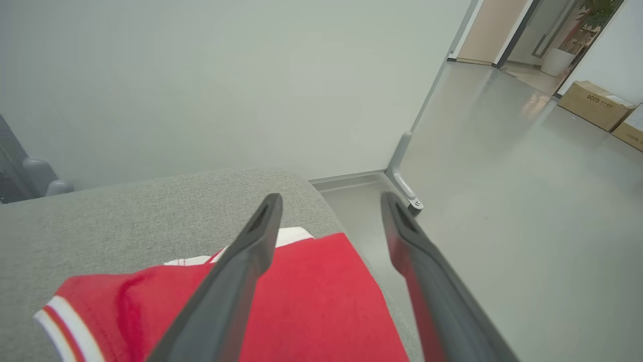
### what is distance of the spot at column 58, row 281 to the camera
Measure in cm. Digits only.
19.2

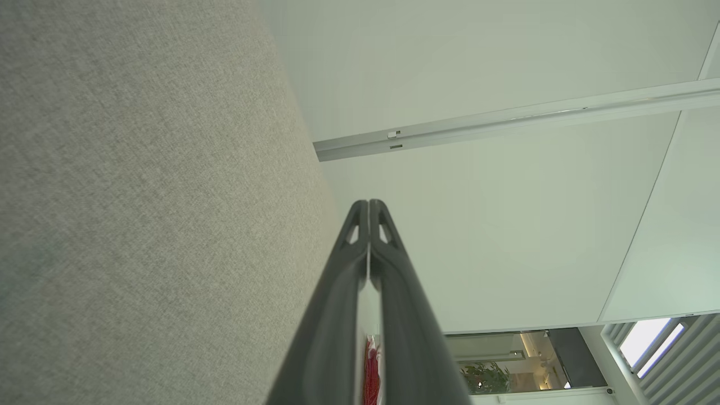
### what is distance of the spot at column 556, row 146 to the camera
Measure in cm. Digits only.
63.1

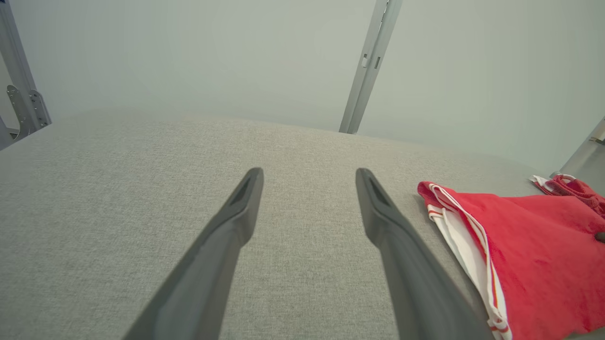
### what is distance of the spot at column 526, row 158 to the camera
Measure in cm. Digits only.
93.8

